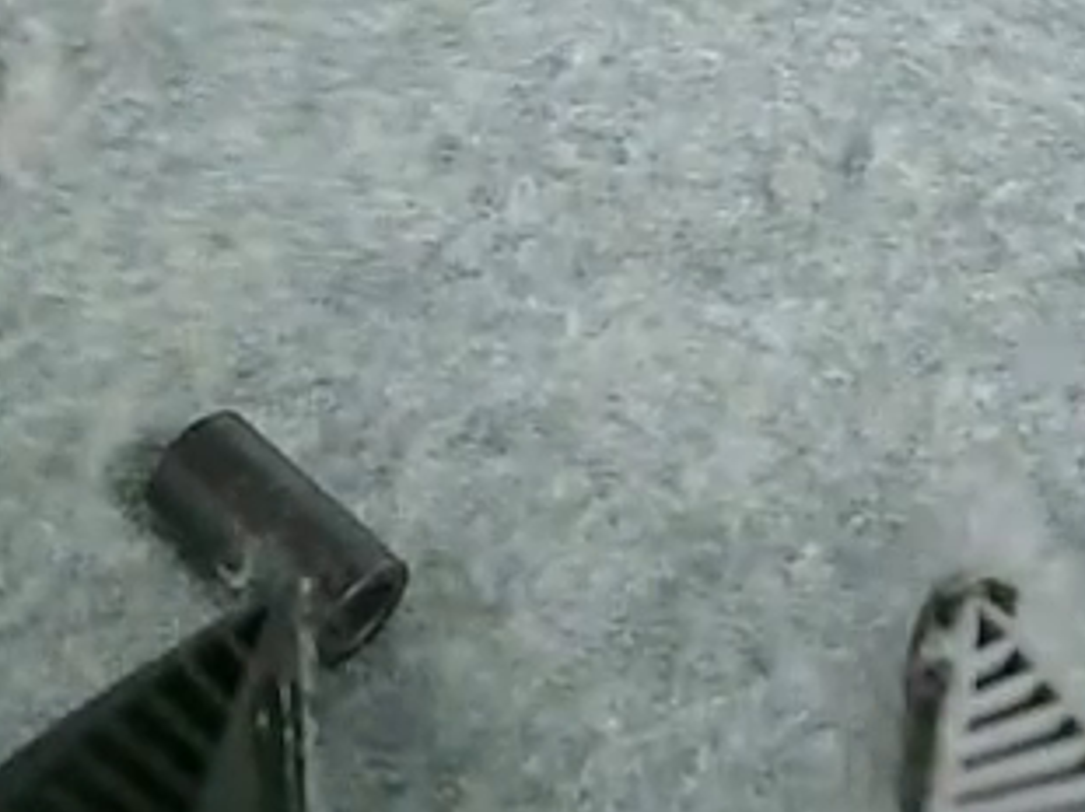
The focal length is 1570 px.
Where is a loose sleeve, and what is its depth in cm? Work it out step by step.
Position in the image: (274, 537)
Opposite edges: (166, 449), (377, 633)
Apparent span = sqrt((377 - 166)^2 + (633 - 449)^2) = 280 px
Physical span: about 3.7 cm
Depth = focal length * physical span / apparent span = 1570 * 3.7 / 280 = 20.7 cm
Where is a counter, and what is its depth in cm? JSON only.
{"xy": [862, 68], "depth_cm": 28.0}
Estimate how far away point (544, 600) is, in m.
0.21
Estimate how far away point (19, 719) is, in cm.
19.9
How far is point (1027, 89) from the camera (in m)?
0.28
